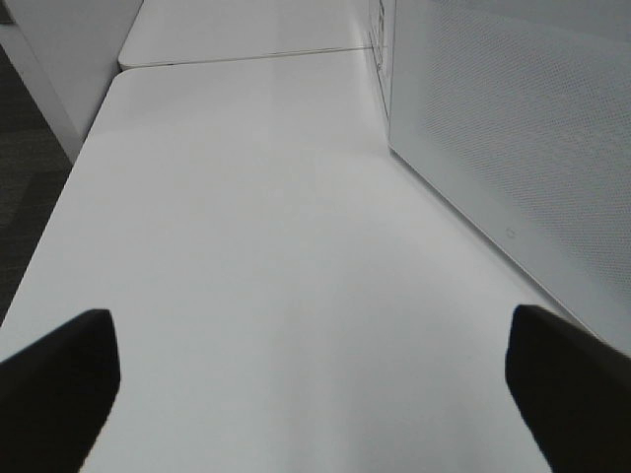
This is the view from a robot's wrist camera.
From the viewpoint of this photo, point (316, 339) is 39.3 centimeters away.
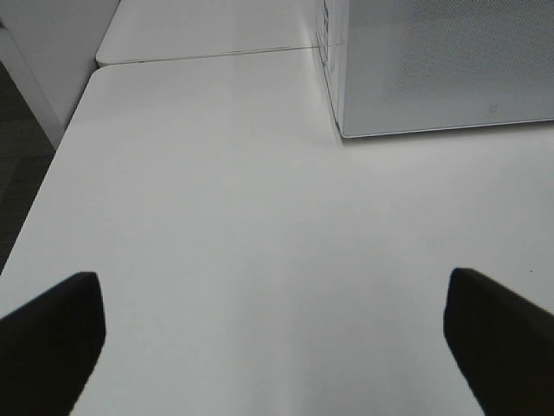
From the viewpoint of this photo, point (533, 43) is 43.7 centimeters away.
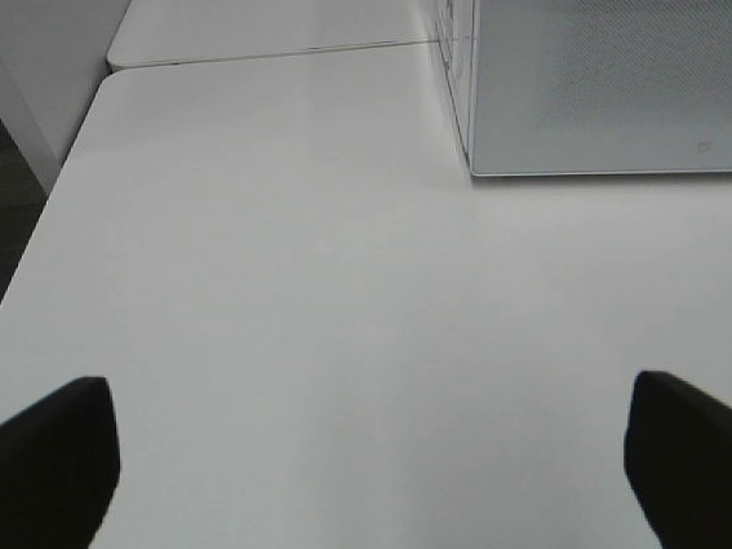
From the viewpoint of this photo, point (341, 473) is 37.6 centimeters away.
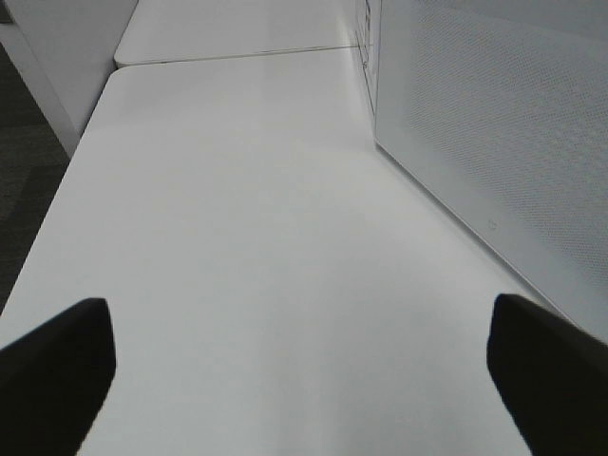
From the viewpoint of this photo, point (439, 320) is 38.7 centimeters away.
